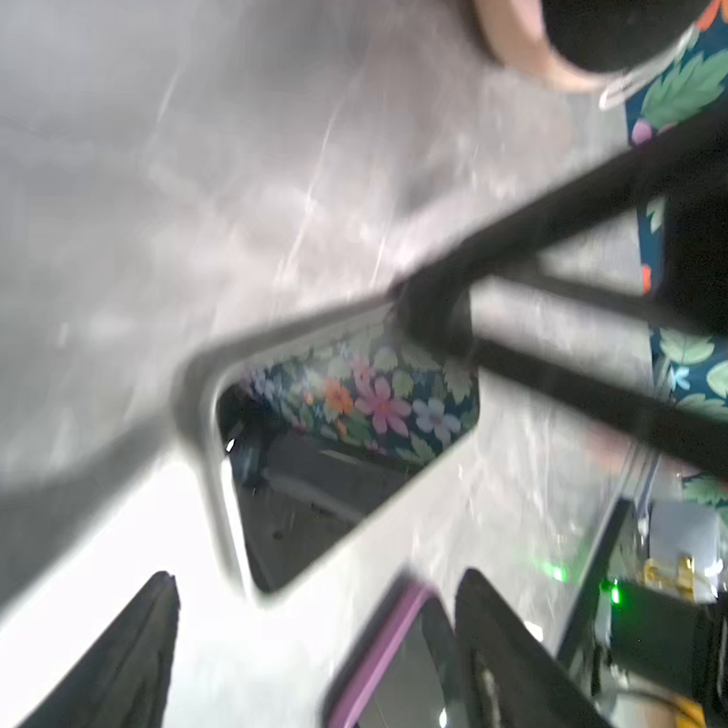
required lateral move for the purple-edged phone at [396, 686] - Right
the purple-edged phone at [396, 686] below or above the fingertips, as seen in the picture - Below
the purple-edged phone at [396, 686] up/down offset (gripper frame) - 110 millimetres down
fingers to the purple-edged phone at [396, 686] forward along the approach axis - 40 millimetres
